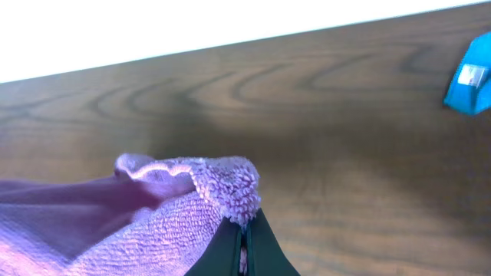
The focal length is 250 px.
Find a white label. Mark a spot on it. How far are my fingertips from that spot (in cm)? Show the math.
Where the fingertips would meet: pixel (242, 228), depth ≈ 9.5 cm
White label: pixel (472, 72), depth ≈ 27.9 cm
Ahead = object depth - fingertip depth = 27.9 - 9.5 = 18.4 cm
Right of the fingertips ≈ 26.0 cm
Down from the fingertips ≈ -10.8 cm
Total distance = √(ahead² + right² + down²) = √(18.4² + 26.0² + (-10.8)²) = 33.6 cm
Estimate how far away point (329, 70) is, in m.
0.358
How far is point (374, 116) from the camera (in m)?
0.310
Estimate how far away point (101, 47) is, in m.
0.488
